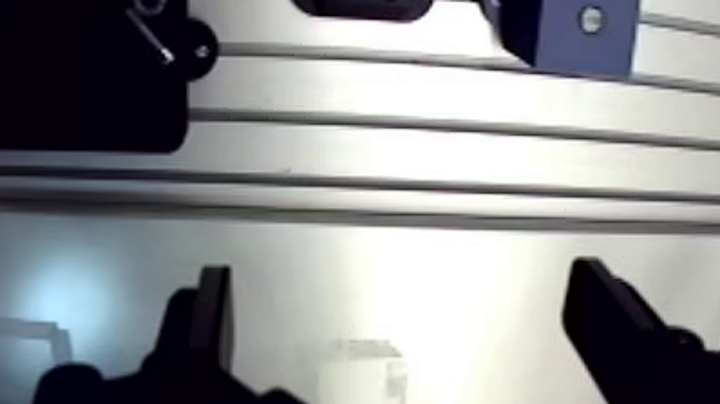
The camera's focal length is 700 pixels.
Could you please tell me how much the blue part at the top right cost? The photo can't show its cost.
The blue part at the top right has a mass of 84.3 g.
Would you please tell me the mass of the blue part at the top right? It is 84.3 g.
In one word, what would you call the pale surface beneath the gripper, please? Table
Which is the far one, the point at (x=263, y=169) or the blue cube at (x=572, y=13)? the point at (x=263, y=169)
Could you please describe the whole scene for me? Two dark gripper fingers reach in from the bottom of the view over a pale, shiny surface with long grooves running across it. Along the top edge are a large black object on the left, a dark rounded shape in the middle and a blue block-like part with a round metallic spot on the right. Bright light reflects off the surface.
